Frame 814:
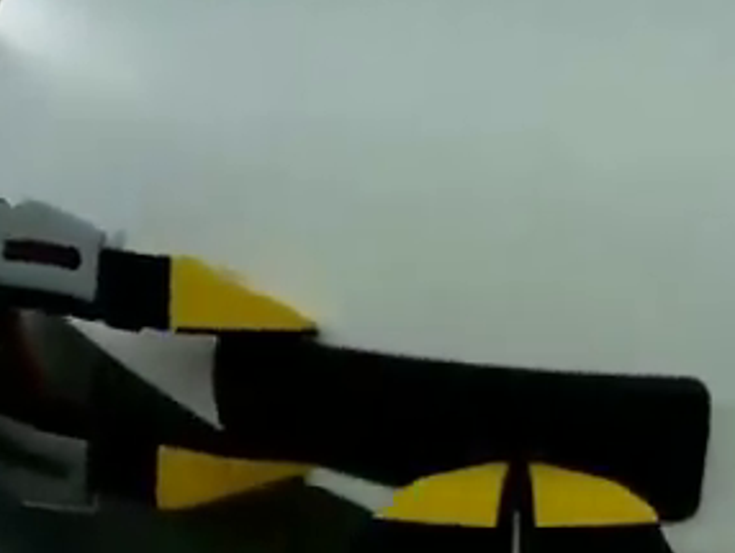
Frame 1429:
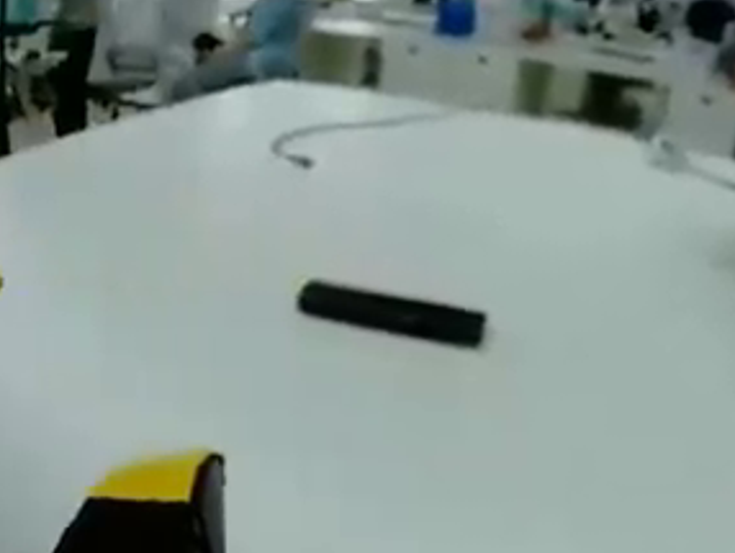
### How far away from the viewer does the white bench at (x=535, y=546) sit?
0.246m.

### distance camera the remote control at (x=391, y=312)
0.419m.

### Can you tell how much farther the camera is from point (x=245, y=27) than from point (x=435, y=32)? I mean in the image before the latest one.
0.058m.

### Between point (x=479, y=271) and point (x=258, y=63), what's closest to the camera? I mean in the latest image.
Point (x=479, y=271).

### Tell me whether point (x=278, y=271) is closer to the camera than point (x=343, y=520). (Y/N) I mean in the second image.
N.

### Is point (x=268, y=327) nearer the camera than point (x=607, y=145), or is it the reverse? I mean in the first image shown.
Point (x=607, y=145).

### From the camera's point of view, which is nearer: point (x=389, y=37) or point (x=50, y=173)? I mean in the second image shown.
Point (x=50, y=173).

